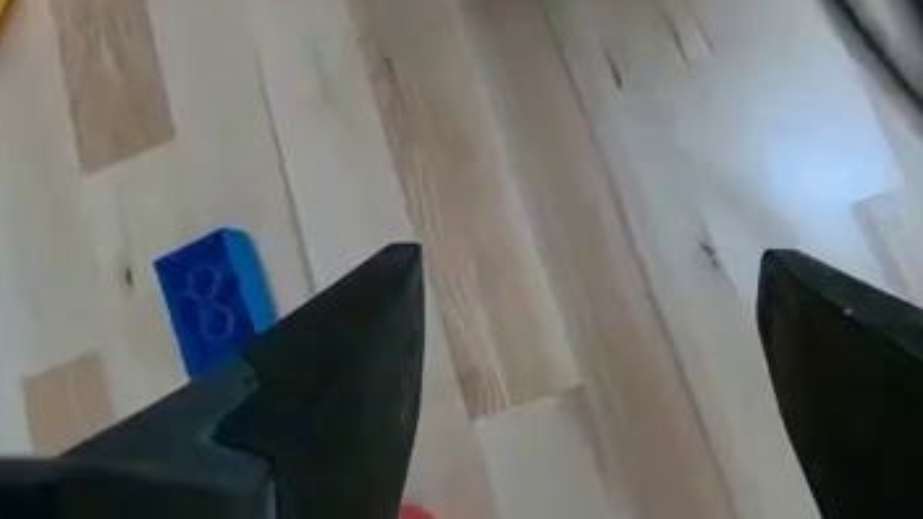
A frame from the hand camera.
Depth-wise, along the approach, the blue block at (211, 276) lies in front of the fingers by 18.7 cm.
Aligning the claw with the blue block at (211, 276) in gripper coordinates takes 12.8 cm left and 10.7 cm down.
